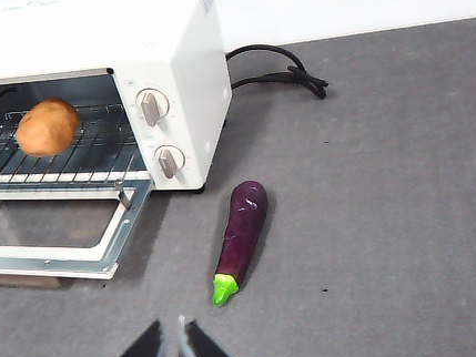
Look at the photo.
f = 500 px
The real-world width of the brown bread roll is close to 0.061m.
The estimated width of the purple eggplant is 0.034m.
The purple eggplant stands 0.041m high.
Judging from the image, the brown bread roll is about 0.087m long.
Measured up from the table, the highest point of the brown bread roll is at 0.135m.
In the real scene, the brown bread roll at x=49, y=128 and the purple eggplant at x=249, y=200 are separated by 0.258m, point to point.
